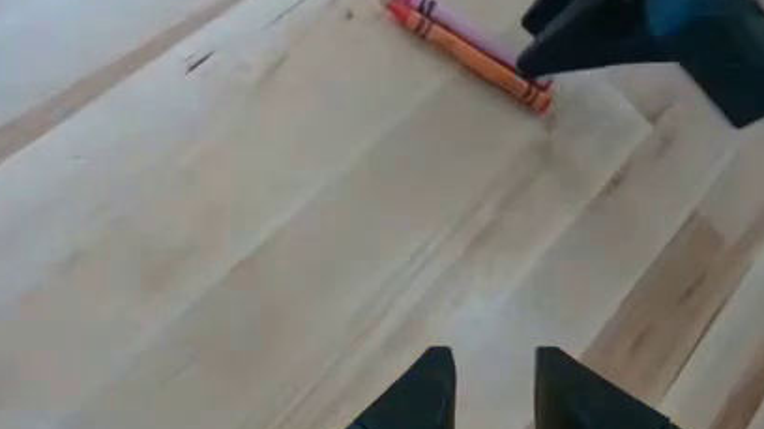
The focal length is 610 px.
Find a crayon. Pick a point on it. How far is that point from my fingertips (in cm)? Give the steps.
Where the fingertips would meet: pixel (500, 379), depth ~ 11.0 cm
Crayon: pixel (480, 62), depth ~ 29.5 cm
Forward = object depth - fingertip depth = 29.5 - 11.0 = 18.5 cm
Right of the fingertips ~ 0.8 cm
Down from the fingertips ~ -12.1 cm
Total distance = sqrt(forward**2 + right**2 + down**2) = sqrt(18.5**2 + 0.8**2 + (-12.1)**2) = 22.1 cm
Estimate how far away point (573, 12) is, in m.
0.248
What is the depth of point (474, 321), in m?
0.269
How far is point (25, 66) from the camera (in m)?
0.239
